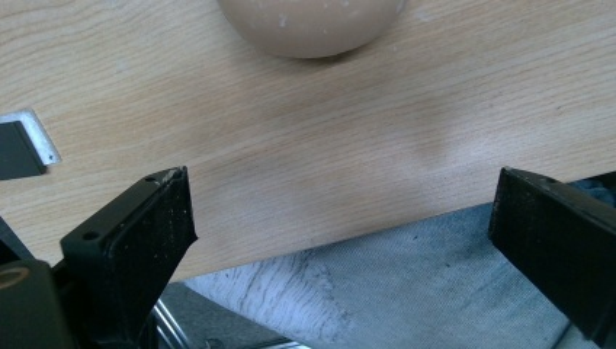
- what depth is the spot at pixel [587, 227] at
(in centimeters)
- About 6.4 cm.
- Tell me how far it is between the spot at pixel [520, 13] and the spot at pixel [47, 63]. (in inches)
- About 5.9 in.
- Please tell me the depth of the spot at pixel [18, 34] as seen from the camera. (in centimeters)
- About 9.9 cm.
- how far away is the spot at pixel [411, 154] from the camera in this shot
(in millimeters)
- About 111 mm.
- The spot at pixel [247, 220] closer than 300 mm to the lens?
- Yes.
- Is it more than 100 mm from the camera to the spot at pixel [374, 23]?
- No.
